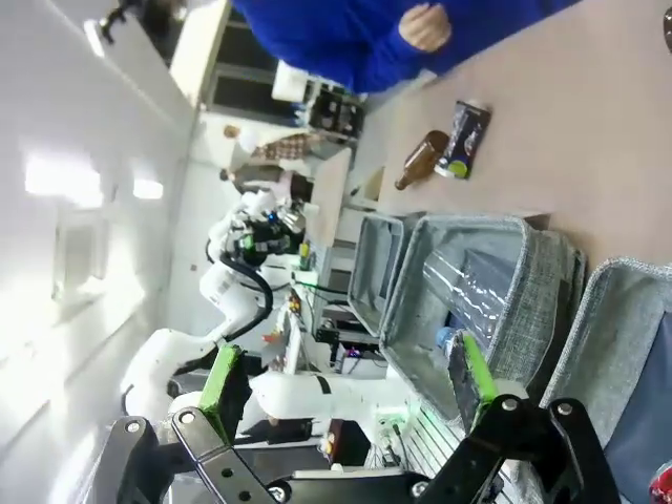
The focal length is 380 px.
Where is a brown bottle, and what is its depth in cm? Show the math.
Position in the image: (418, 167)
Edge pixels: (412, 153), (433, 171)
Apparent size = sqrt((433 - 412)^2 + (171 - 153)^2) = 28 px
Actual size: about 5.5 cm
Depth = focal length * actual size / apparent size = 380 * 5.5 / 28 = 74.6 cm
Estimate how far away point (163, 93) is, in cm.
367.8
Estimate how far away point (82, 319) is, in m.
2.50
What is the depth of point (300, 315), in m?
2.48
